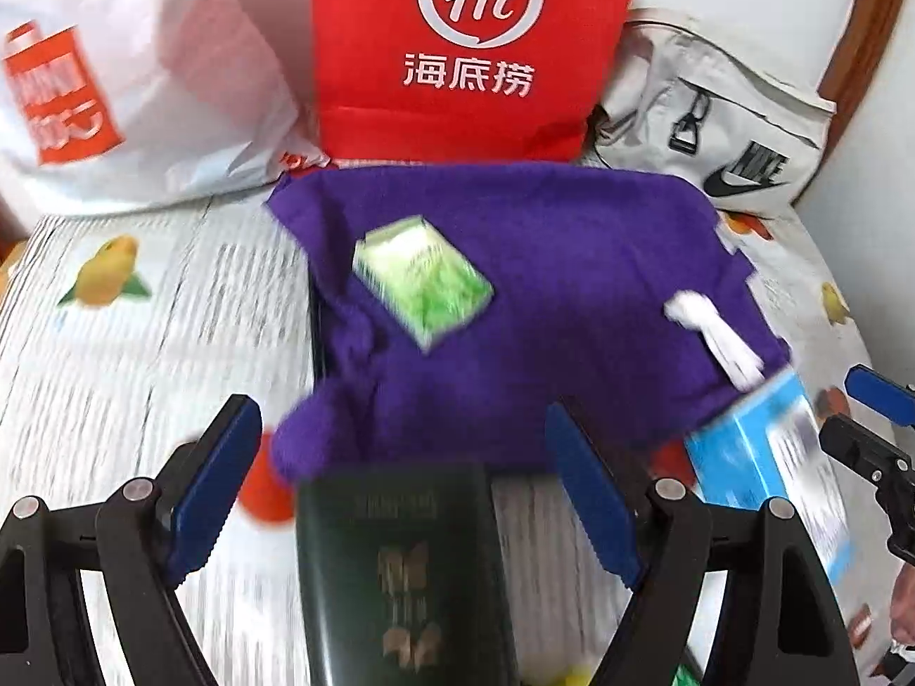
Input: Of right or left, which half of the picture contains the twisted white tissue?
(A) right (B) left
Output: A
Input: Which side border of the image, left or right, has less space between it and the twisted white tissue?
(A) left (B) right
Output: B
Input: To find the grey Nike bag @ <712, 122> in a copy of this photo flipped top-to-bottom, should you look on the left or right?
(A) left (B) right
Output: B
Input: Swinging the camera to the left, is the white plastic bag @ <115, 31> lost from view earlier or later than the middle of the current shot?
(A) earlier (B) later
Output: B
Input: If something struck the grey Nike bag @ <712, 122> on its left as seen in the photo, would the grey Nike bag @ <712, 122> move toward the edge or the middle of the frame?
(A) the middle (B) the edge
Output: B
